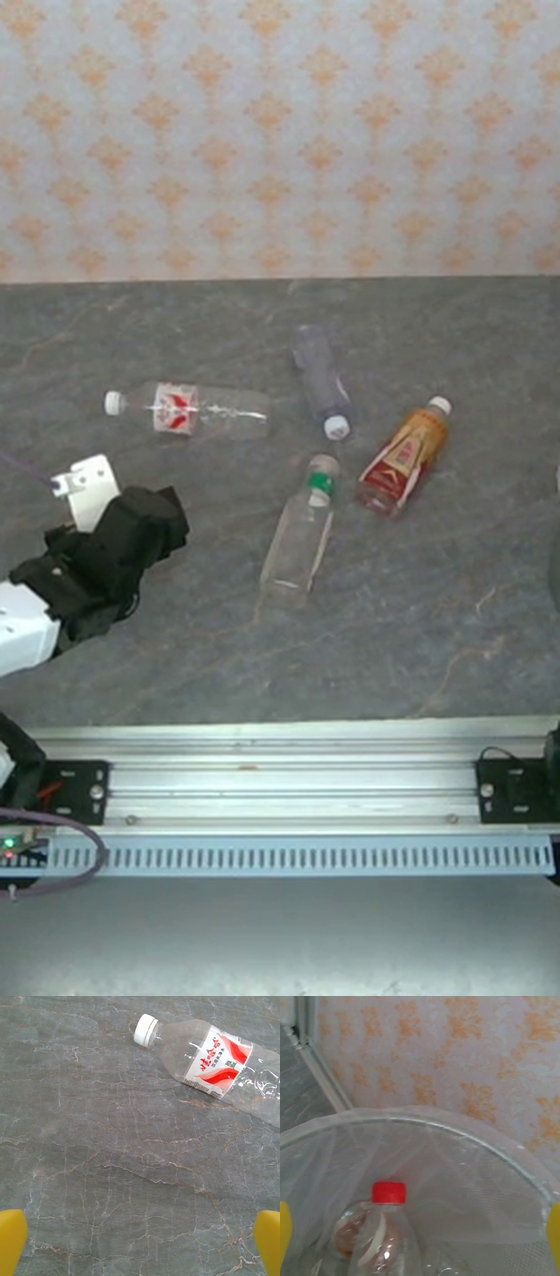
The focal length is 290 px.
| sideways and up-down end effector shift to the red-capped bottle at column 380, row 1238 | Left: 4 cm; down: 15 cm. |
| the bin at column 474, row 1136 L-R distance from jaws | Right: 4 cm. |
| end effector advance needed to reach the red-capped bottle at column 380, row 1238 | 11 cm. |
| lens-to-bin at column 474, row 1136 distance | 21 cm. |
